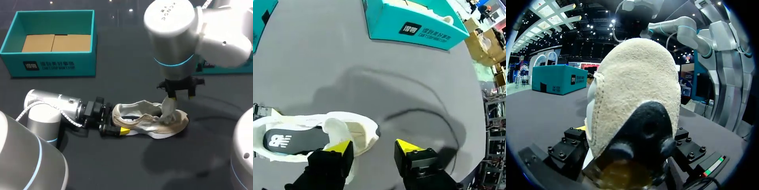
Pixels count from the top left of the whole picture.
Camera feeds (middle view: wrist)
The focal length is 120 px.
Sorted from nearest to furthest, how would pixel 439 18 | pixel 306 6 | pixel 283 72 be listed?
pixel 283 72
pixel 439 18
pixel 306 6

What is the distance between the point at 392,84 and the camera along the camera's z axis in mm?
332

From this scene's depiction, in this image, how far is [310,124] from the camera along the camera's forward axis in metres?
0.218

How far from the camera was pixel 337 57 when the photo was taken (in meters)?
0.299

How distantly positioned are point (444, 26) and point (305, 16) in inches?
18.10

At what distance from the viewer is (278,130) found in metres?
0.186

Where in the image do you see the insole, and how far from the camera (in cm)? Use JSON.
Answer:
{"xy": [290, 140], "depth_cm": 19.0}

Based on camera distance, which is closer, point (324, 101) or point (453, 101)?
point (324, 101)

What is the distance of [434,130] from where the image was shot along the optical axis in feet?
1.132

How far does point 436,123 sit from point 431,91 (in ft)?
0.345

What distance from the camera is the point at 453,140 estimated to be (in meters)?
0.366

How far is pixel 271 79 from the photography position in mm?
228

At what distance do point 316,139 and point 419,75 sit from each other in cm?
34.0

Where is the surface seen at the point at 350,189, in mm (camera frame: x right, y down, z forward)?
(-72, 245, 232)

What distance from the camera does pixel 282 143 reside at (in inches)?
6.96

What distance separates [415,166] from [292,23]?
1.593 feet

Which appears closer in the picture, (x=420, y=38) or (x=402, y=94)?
(x=402, y=94)

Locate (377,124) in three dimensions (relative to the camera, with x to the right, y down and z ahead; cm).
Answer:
(-0.5, 7.4, 29.4)
